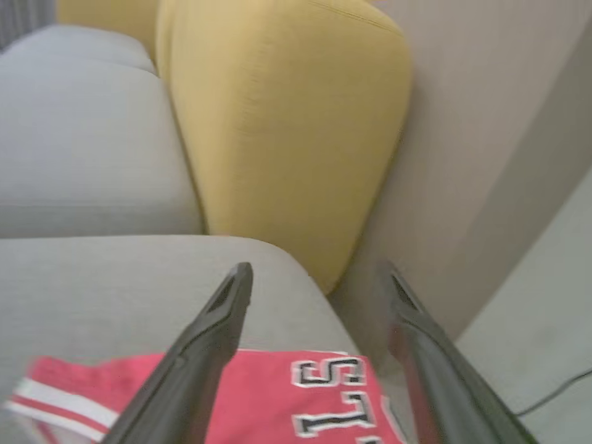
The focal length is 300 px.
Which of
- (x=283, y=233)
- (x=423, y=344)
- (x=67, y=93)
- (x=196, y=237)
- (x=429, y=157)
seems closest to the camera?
(x=423, y=344)

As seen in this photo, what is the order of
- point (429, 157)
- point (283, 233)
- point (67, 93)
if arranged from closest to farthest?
1. point (429, 157)
2. point (283, 233)
3. point (67, 93)

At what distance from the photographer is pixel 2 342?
0.722 feet

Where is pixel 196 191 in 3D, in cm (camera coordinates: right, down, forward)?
(-20.1, -6.1, 63.2)

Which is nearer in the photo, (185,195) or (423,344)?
(423,344)

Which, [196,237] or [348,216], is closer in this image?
[196,237]

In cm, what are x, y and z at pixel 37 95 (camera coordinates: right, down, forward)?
(-60.7, -29.7, 74.2)

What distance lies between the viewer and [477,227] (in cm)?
42.8

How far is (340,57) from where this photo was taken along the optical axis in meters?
0.424

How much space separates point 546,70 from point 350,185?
0.295m

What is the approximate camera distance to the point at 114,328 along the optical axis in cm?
25.4

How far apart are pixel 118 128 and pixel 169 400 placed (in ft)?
2.522

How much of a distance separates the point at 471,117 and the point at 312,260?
1.167 ft

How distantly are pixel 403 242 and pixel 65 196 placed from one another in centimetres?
54.4

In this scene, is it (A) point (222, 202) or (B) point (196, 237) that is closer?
(B) point (196, 237)

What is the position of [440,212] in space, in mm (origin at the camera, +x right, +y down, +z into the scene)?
(224, -15, 465)

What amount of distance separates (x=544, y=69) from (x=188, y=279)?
1.524 feet

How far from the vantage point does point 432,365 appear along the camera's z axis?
0.064 meters

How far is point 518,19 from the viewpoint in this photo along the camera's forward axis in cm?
35.4

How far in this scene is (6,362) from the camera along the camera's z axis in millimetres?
208

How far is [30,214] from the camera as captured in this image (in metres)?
0.431

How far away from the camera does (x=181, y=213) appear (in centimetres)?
52.9

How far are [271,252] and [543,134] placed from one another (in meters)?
0.377
